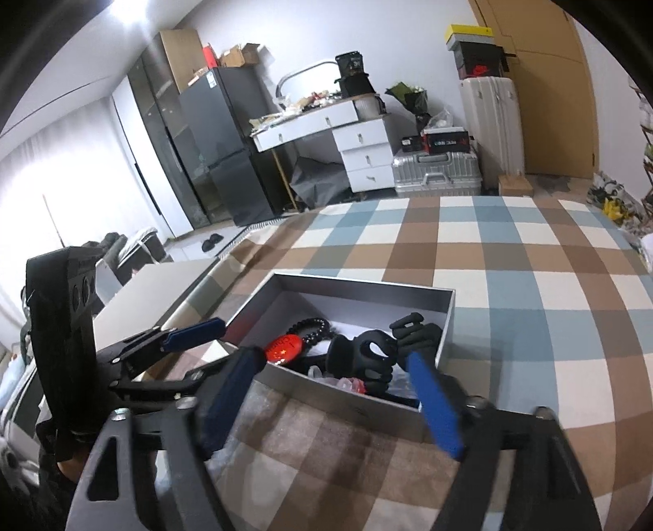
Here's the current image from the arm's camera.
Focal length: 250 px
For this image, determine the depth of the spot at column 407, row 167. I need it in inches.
48.0 in

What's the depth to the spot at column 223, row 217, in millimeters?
2454 mm

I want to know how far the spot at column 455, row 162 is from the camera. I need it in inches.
42.4 in

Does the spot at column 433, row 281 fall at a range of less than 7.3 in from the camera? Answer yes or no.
no

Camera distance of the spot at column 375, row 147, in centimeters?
144.5 cm

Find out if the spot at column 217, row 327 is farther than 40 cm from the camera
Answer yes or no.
no

